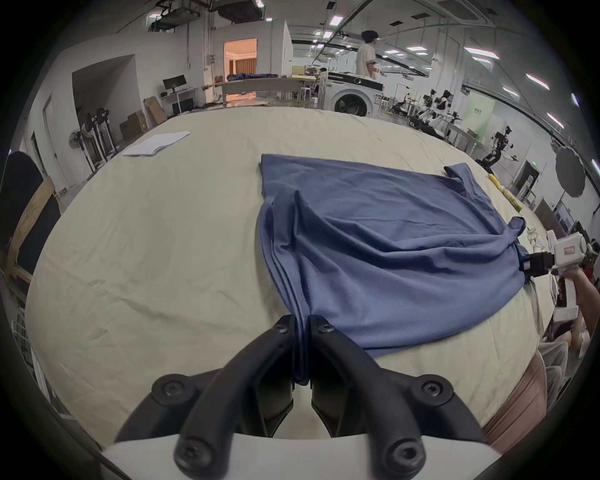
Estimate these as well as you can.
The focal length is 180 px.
1. The spot at pixel 204,147 further away than the spot at pixel 199,299?
yes
2. At what distance from the camera does the spot at pixel 263,226 appear?
19.1 cm
3. Estimate the distance between the camera and the spot at pixel 359,114.
153.9 cm
4. Work out how far the spot at pixel 176,184 is from the camera's viewpoint.
24.0 cm
